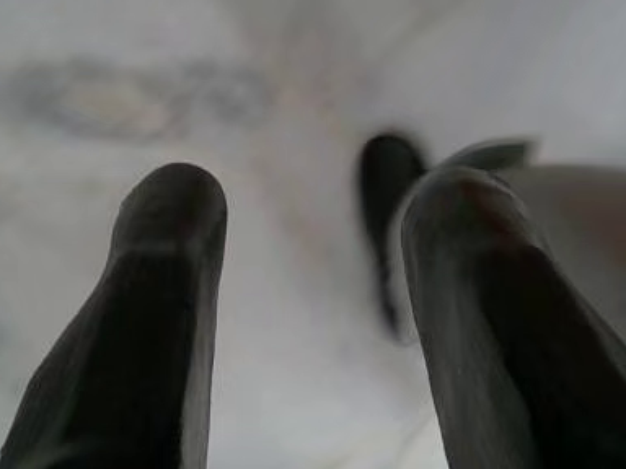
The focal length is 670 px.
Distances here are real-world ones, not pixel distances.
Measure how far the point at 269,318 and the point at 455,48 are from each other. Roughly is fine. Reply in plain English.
Around 31 centimetres.
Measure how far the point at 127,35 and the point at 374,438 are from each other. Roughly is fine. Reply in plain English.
Around 46 centimetres.
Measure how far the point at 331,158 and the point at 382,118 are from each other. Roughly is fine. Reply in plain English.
Around 6 centimetres.
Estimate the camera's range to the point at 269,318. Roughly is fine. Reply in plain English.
The depth is 65 centimetres.
